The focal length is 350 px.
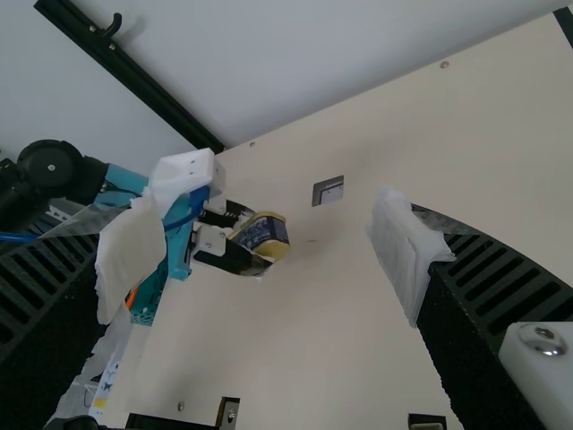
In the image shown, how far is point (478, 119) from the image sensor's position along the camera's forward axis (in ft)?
1.684

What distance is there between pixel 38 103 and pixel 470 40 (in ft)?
3.357

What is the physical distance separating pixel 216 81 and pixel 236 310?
502 mm

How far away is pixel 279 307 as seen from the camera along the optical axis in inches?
21.77

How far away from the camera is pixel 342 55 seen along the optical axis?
0.692 m

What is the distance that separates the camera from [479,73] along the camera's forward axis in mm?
555

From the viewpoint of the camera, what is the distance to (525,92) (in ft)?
1.608

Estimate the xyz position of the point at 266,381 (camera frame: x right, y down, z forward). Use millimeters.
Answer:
(-30, 239, 502)

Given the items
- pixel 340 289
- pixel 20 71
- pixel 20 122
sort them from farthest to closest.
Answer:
1. pixel 20 122
2. pixel 20 71
3. pixel 340 289

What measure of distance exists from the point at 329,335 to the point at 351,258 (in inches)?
4.53

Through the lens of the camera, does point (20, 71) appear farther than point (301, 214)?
Yes

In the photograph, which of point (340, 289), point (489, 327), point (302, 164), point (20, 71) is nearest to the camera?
point (489, 327)

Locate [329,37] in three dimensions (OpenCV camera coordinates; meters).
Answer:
(0.080, -0.338, 0.667)

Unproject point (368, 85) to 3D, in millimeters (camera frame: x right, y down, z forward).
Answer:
(170, -269, 733)

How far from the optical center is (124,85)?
0.775 m

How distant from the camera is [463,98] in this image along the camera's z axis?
548 mm

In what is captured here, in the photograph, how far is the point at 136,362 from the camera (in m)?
0.788

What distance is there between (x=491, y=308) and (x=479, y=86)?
0.578 metres

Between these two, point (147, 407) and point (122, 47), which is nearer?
point (147, 407)

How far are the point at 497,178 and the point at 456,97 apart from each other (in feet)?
0.576

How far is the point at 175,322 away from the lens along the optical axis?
0.680 m

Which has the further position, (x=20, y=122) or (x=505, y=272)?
(x=20, y=122)

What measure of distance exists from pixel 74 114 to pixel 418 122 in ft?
2.836
